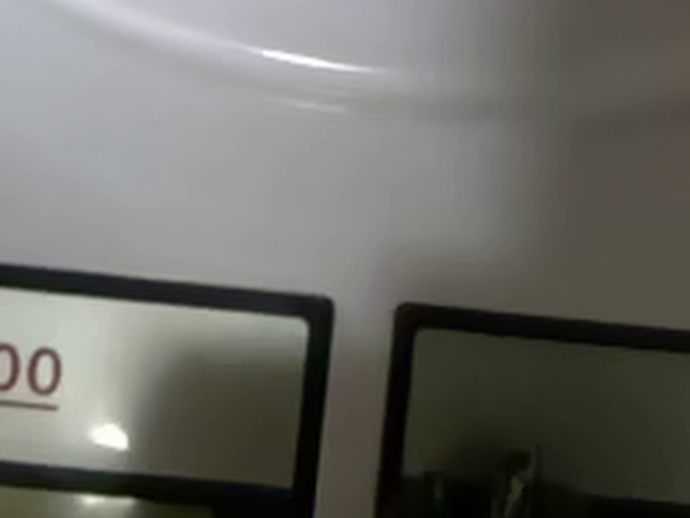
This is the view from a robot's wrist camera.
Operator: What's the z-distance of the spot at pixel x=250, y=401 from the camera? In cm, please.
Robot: About 9.9 centimeters.
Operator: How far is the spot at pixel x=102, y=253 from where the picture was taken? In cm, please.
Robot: About 10.0 centimeters.
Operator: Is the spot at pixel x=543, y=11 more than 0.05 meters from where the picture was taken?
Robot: Yes.
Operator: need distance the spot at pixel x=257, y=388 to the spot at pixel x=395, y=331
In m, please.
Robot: About 0.013 meters.
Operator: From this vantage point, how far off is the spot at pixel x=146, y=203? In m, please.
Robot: About 0.099 meters.
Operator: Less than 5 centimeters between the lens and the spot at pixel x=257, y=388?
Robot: No.
